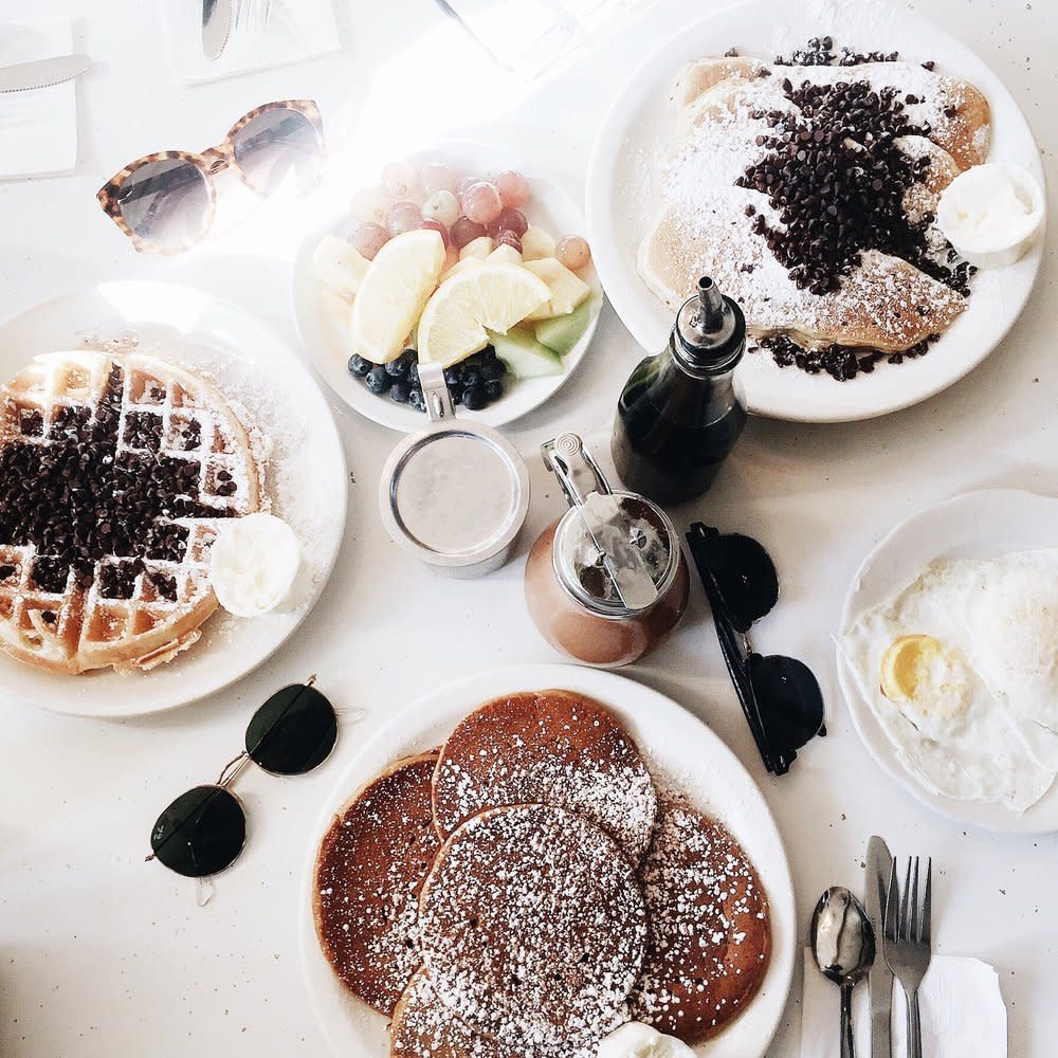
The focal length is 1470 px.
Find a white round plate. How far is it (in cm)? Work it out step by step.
Location: (335, 324)
Endpoints: (312, 364), (585, 226)
Apparent size = sqrt((585 - 312)^2 + (364 - 226)^2) = 306 px
Actual size ≈ 17.5 cm
Distance from the camera = focal length * actual size / apparent size = 1470 * 17.5 / 306 = 84.1 cm
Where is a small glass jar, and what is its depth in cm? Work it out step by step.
Location: (603, 567)
Endpoints: (573, 434), (624, 662)
Apparent size = sqrt((624 - 573)^2 + (662 - 434)^2) = 234 px
Actual size ≈ 11.7 cm
Distance from the camera = focal length * actual size / apparent size = 1470 * 11.7 / 234 = 73.5 cm
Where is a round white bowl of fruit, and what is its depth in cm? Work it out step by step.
Location: (449, 292)
Endpoints: (296, 313), (595, 273)
Apparent size = sqrt((595 - 296)^2 + (313 - 273)^2) = 302 px
Actual size ≈ 17.1 cm
Distance from the camera = focal length * actual size / apparent size = 1470 * 17.1 / 302 = 83.2 cm
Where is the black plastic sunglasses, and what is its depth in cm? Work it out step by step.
Location: (750, 672)
Endpoints: (699, 522), (795, 759)
Apparent size = sqrt((795 - 699)^2 + (759 - 522)^2) = 256 px
Actual size ≈ 14.2 cm
Distance from the camera = focal length * actual size / apparent size = 1470 * 14.2 / 256 = 81.5 cm
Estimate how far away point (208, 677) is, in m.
0.808
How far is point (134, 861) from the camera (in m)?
0.815
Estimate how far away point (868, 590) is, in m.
0.802
